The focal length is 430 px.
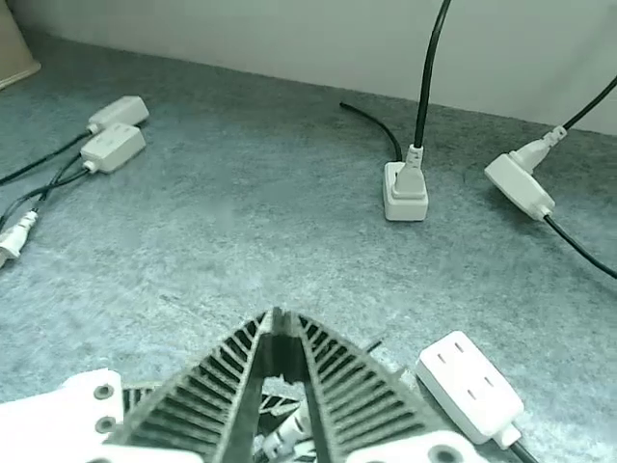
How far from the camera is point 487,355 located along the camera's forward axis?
24.4 centimetres

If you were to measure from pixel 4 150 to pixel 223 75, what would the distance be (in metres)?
0.23

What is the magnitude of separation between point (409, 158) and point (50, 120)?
0.37m

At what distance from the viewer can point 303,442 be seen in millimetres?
139

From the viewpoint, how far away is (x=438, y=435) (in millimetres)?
75

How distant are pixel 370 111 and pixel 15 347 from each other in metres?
0.34

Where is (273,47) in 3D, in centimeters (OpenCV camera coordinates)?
(-5.0, -19.7, 46.7)

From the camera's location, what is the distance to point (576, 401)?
0.23m

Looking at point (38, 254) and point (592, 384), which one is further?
point (38, 254)

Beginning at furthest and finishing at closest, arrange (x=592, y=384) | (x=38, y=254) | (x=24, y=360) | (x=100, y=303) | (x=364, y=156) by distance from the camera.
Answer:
(x=364, y=156), (x=38, y=254), (x=100, y=303), (x=24, y=360), (x=592, y=384)

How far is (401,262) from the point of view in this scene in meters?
0.29

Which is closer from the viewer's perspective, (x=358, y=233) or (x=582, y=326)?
(x=582, y=326)

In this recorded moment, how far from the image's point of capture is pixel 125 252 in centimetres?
31.0

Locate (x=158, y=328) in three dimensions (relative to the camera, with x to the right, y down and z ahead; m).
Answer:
(-0.098, 0.058, 0.265)

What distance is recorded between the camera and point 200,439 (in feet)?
0.24

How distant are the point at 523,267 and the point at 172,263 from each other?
0.775 ft

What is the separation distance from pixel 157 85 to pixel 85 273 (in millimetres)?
267

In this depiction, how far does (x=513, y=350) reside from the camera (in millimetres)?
246

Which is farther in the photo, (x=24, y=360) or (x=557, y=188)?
(x=557, y=188)

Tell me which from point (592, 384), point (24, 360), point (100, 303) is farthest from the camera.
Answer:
point (100, 303)

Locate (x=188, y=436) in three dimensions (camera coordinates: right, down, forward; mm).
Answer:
(-22, 35, 75)

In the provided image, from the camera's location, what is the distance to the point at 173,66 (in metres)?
0.51

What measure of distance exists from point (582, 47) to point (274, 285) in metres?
0.31
